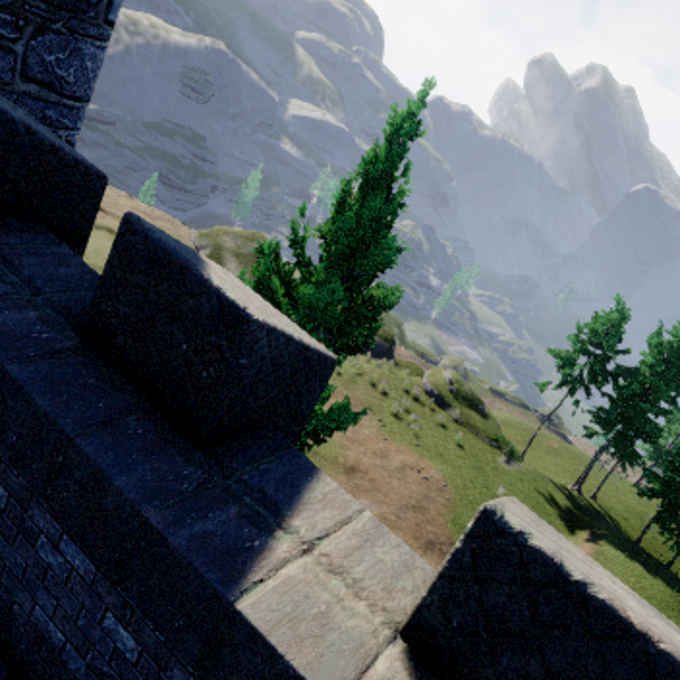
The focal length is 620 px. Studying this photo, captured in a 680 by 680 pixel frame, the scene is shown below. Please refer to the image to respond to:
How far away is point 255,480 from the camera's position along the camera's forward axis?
4122 mm

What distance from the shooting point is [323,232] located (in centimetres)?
1162

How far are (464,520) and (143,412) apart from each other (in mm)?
28145

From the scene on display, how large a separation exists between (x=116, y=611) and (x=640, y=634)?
9.23 feet

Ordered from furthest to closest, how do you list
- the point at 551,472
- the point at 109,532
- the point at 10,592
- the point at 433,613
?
the point at 551,472
the point at 10,592
the point at 109,532
the point at 433,613

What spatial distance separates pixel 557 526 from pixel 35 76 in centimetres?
3260

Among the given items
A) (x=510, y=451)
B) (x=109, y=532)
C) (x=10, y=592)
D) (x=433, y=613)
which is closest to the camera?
(x=433, y=613)

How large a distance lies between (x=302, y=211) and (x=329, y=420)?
150 inches

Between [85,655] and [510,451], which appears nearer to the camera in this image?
[85,655]

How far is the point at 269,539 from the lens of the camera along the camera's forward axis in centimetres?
373

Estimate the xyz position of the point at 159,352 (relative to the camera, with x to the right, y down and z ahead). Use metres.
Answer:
(-1.15, 0.07, 4.27)

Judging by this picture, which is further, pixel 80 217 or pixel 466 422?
pixel 466 422

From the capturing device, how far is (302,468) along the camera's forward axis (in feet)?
14.5

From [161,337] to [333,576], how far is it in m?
1.87

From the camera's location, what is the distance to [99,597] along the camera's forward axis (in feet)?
12.6

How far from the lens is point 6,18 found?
7.23m

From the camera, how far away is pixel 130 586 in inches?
145

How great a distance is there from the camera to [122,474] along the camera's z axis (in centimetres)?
372

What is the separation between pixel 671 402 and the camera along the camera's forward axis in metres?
33.7

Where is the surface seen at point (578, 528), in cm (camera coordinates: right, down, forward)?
(1347, 1051, 3349)

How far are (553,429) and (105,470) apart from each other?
78.7 meters

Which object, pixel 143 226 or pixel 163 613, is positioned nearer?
pixel 163 613

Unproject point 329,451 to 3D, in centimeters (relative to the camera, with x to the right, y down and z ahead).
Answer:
(-29, 546, 3135)
